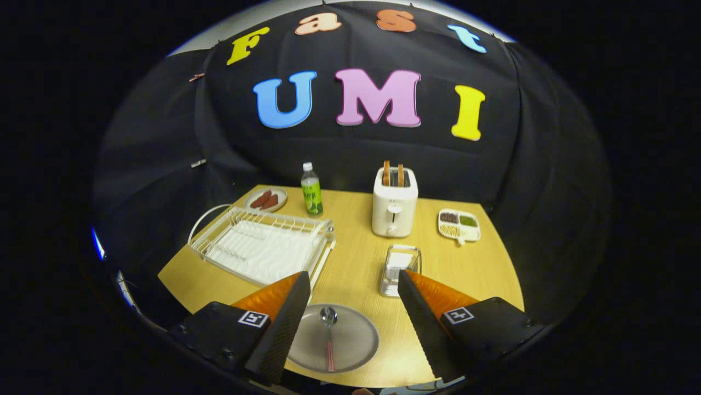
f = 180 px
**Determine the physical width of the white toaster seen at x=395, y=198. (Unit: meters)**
0.12 m or so.

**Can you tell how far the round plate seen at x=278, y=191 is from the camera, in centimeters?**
76 cm from the camera.

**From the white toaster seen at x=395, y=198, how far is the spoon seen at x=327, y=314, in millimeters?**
About 351 mm.

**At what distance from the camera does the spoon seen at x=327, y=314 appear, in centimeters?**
Roughly 29 cm from the viewpoint.

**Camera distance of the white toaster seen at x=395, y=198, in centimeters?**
45 cm, roughly.

